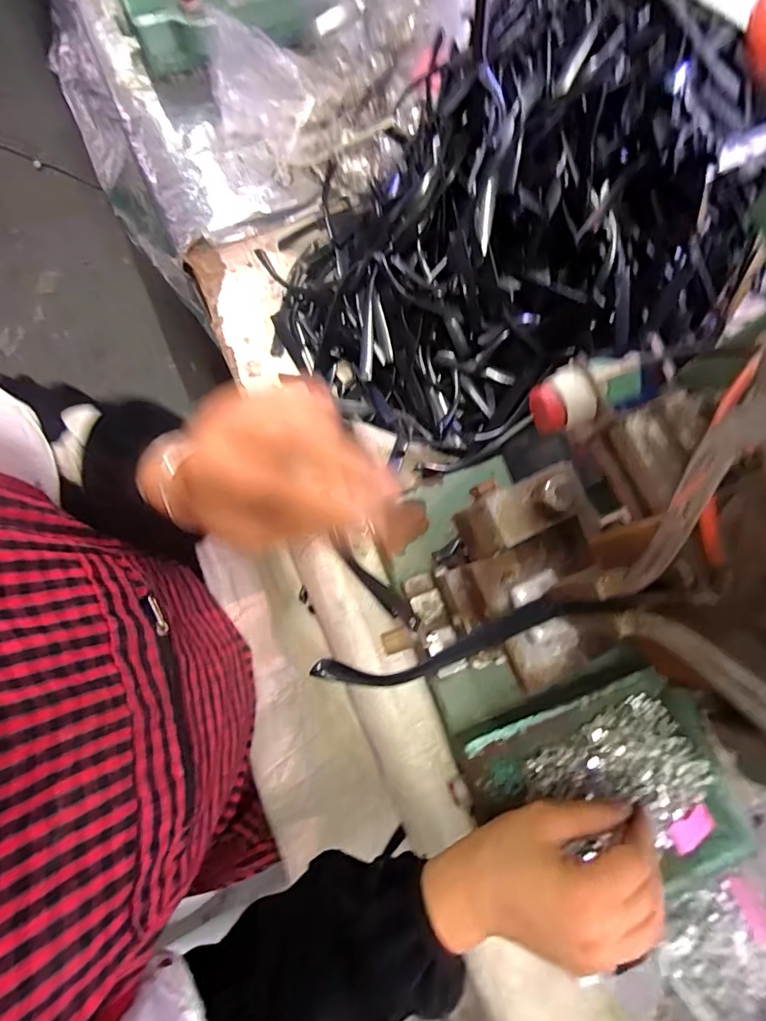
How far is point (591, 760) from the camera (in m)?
0.354
